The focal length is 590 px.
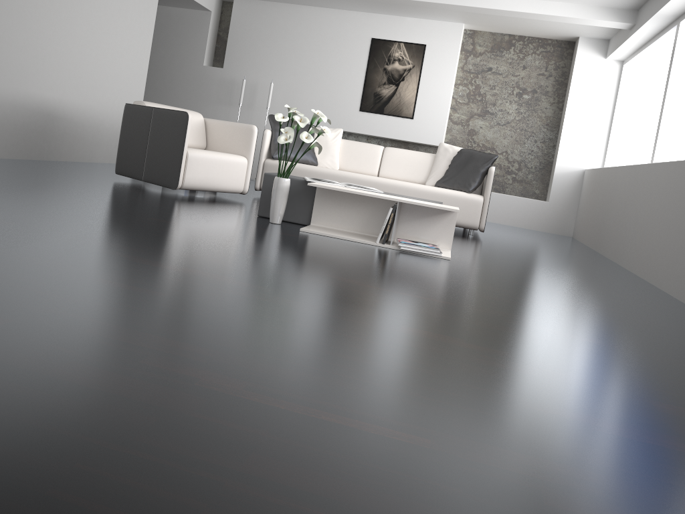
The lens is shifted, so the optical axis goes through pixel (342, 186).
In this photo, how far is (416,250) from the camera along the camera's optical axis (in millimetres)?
3639

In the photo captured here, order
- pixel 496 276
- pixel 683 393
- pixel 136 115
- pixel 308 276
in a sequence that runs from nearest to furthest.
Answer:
pixel 683 393
pixel 308 276
pixel 496 276
pixel 136 115

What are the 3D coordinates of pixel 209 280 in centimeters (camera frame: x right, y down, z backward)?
(-48, 34, -212)

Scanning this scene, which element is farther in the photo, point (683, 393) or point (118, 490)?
point (683, 393)

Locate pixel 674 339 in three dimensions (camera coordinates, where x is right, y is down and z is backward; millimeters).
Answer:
(1374, 634, -2437)

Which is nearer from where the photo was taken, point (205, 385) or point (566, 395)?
point (205, 385)

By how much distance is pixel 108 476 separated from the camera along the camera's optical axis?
858 mm

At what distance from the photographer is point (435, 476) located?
1013 millimetres

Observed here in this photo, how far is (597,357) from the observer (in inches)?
77.0

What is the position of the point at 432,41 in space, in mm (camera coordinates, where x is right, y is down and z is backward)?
(1192, -1914, -7806)

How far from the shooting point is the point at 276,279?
2.31m

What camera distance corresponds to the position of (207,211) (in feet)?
13.1

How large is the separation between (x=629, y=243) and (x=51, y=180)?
4536 mm

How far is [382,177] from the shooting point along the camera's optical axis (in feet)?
20.0

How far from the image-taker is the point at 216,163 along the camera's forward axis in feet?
15.7

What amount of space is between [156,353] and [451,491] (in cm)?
72

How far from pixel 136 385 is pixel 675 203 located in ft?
12.5

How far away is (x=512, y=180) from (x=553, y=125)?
0.89 metres

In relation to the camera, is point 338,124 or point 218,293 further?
point 338,124

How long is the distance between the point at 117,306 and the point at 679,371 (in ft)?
5.92

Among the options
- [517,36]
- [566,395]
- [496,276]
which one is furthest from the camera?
[517,36]

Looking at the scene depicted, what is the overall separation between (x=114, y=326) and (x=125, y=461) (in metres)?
0.63

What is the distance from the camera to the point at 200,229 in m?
3.18
